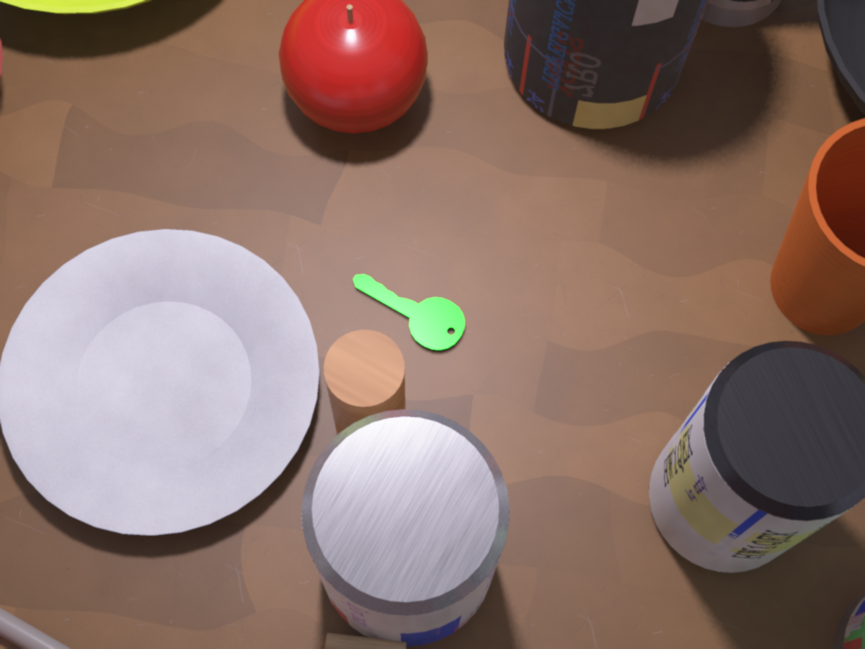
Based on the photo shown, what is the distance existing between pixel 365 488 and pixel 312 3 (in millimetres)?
242

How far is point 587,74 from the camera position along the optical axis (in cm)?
58.2

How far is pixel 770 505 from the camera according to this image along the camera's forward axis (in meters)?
0.449

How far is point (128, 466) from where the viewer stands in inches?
22.40

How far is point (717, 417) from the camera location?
458mm

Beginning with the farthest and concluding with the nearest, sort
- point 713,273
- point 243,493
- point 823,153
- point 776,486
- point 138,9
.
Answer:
point 138,9
point 713,273
point 243,493
point 823,153
point 776,486

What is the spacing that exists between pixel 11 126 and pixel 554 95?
26.3 cm

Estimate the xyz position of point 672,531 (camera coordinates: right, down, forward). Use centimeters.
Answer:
(10.1, 8.7, 54.4)

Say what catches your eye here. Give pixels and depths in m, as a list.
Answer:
- plate [158,382]: 0.583 m
- can [406,524]: 0.456 m

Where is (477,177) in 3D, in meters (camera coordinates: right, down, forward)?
(0.022, -0.070, 0.624)

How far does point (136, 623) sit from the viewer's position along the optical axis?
55.1cm

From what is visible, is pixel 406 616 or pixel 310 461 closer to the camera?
pixel 406 616

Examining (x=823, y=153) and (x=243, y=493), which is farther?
(x=243, y=493)

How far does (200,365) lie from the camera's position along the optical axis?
1.921 feet

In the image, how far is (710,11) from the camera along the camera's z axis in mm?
647

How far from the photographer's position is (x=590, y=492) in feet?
1.878

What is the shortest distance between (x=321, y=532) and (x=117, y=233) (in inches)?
8.81

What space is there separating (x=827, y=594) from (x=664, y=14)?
0.842 ft
